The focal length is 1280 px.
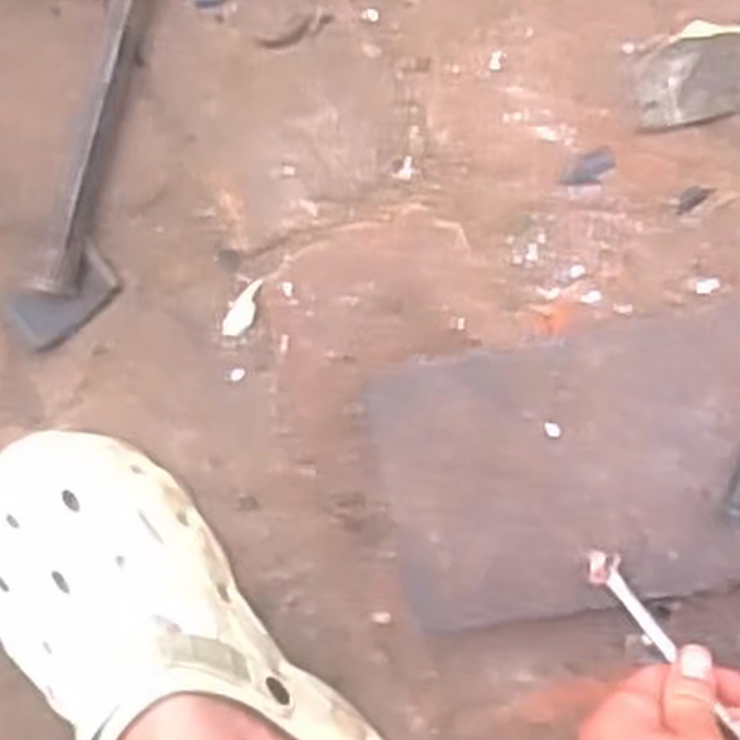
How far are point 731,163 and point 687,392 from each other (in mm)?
115

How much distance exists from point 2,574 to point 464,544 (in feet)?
0.71

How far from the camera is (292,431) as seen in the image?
0.62m

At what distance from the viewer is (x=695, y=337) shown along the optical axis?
519 mm

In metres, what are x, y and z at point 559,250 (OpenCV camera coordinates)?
(0.088, -0.056, 0.592)

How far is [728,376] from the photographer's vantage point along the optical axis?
519mm

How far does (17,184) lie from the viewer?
650 millimetres

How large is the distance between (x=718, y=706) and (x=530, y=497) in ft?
0.37

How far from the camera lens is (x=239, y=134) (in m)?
0.62

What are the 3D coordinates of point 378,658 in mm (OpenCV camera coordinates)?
(4, 144, 632)

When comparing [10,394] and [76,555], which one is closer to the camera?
[76,555]

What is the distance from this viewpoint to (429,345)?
0.61m

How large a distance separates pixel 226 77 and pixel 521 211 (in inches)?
6.09

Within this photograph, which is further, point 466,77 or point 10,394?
point 10,394

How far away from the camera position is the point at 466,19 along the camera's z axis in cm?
59.1

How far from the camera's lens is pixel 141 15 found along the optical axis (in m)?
0.60

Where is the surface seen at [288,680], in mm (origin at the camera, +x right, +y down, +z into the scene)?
(-38, 145, 592)

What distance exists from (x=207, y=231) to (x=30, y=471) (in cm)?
14.3

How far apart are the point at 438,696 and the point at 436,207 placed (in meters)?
0.24

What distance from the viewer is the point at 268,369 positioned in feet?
2.04
